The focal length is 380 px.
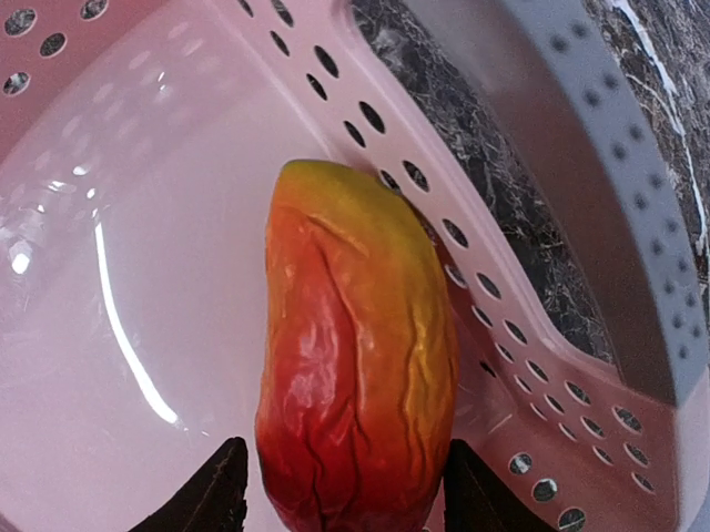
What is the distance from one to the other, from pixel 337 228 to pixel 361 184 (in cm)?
1.3

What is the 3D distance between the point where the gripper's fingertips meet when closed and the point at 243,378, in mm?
40

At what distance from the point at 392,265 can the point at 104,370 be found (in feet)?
0.320

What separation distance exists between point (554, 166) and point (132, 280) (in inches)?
5.74

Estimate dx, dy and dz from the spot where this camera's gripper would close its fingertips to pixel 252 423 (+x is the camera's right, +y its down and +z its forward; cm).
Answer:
(-3.0, -0.1, 2.0)

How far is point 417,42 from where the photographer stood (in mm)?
106

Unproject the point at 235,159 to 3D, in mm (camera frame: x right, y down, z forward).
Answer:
(-30, -30, 100)

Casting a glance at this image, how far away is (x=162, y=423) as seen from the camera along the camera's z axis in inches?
4.28

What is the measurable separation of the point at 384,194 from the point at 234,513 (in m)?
0.087

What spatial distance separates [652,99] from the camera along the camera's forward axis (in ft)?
0.409

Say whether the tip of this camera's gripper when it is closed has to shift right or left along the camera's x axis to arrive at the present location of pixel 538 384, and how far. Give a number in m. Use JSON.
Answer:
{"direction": "right", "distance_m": 0.056}

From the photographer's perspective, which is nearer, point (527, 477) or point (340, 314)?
point (340, 314)

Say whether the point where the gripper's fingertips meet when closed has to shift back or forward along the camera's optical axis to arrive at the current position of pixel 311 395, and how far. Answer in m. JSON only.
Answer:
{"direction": "back", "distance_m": 0.020}

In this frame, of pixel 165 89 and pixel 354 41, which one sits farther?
pixel 165 89

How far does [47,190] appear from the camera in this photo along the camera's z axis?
0.092 meters

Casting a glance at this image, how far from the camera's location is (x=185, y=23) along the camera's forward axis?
90 millimetres

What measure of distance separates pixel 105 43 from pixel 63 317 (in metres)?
0.087

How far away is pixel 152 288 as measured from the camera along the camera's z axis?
0.334 ft

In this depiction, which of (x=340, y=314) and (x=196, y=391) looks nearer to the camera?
(x=340, y=314)

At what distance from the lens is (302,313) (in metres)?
0.076

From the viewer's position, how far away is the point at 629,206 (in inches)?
5.09

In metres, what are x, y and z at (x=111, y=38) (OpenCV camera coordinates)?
(-0.071, -0.070, 0.086)

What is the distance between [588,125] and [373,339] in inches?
4.84

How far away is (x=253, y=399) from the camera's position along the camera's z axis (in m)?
0.112

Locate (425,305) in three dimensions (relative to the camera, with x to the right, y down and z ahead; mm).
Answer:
(16, 8, 76)
